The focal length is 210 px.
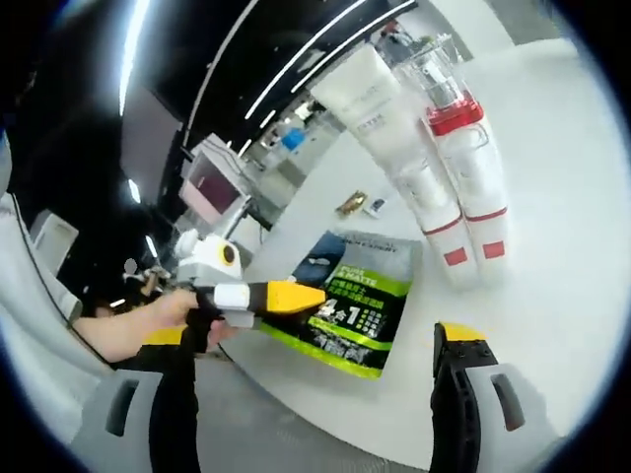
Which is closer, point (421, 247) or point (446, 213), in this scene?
point (446, 213)

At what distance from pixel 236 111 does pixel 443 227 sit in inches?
191.57

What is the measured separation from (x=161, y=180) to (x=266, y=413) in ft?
2.731

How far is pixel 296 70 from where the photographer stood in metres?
3.293

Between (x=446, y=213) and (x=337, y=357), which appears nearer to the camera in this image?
(x=446, y=213)

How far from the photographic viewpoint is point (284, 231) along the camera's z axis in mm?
606

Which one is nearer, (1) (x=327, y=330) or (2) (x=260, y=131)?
(1) (x=327, y=330)

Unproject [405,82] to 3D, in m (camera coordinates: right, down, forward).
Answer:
(0.056, -0.092, 0.090)

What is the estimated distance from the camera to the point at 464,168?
0.076m

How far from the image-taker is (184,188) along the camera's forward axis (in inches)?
30.04

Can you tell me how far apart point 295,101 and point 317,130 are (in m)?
2.147

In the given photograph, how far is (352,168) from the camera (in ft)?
1.803

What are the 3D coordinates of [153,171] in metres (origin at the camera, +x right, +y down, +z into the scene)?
(-0.632, -0.259, 0.625)

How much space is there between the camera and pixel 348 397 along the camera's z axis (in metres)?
0.145

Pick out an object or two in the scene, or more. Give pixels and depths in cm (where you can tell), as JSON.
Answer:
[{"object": "white tube", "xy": [373, 103], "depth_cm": 11.1}, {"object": "white table", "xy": [552, 296]}, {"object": "red band", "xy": [455, 118]}]

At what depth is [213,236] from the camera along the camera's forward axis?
0.773 feet

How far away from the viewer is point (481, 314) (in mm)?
113

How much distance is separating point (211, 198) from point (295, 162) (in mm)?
2431
